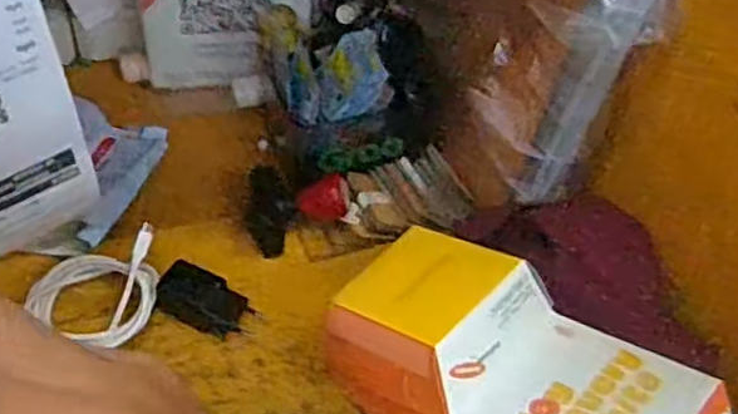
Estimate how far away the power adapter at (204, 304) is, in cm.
61.7
